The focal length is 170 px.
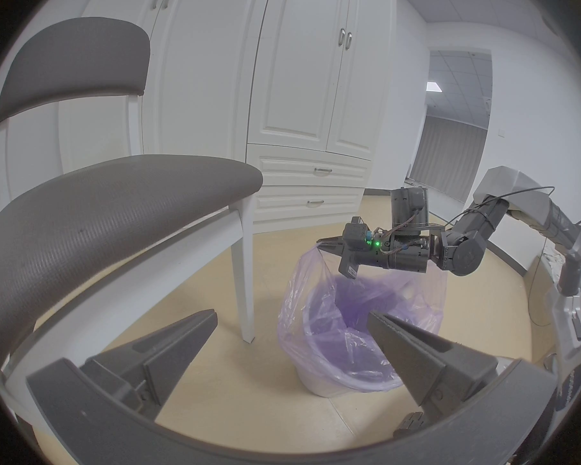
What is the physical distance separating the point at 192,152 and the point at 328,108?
63.2 centimetres

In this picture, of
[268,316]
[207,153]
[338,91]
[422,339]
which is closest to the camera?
[422,339]

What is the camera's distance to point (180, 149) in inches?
20.05

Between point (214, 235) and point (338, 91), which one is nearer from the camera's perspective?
point (214, 235)

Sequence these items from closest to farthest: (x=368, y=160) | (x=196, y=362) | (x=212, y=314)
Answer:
(x=212, y=314)
(x=196, y=362)
(x=368, y=160)

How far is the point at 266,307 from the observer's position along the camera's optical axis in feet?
1.667

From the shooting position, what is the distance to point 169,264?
0.122 m

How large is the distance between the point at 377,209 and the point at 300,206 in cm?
104.5

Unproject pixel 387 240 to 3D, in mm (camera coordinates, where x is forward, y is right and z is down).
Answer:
(235, 150, 13)

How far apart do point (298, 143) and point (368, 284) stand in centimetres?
64.9

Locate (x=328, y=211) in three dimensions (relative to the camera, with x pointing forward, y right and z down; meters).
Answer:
(1.010, 0.234, -0.129)

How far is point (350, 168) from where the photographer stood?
0.902 metres

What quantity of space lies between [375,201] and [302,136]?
1.462m

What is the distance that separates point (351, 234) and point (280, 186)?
599 mm

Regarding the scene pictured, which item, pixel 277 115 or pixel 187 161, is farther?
pixel 277 115

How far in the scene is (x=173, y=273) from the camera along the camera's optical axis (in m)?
0.127

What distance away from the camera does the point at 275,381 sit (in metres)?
0.318

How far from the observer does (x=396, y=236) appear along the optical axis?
23.3 cm

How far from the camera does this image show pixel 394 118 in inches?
59.40

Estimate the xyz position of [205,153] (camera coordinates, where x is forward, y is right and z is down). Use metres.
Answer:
(0.565, -0.332, -0.308)

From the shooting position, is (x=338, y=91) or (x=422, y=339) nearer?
(x=422, y=339)

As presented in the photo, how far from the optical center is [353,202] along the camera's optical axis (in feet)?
3.517

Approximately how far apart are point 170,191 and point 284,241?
0.755 meters
